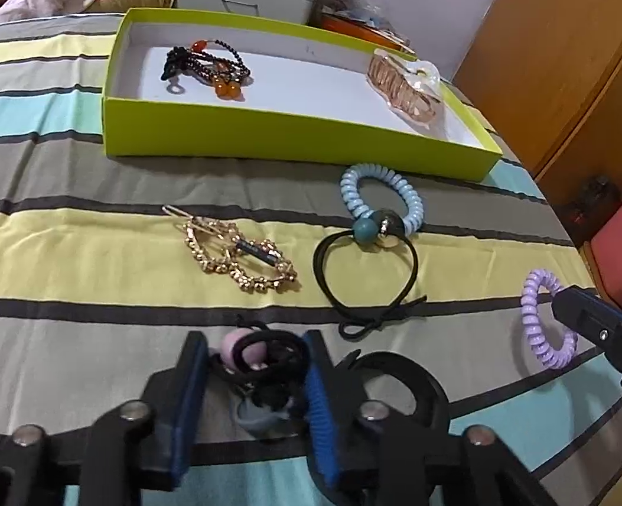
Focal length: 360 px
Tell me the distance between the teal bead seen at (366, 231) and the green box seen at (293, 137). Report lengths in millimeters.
62 millimeters

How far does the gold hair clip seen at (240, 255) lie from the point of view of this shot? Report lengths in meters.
0.15 meters

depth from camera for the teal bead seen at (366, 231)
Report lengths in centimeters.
18 centimeters

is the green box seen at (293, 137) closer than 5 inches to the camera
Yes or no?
no

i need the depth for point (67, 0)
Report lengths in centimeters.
48 centimeters

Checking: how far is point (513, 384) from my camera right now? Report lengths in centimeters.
17 centimeters

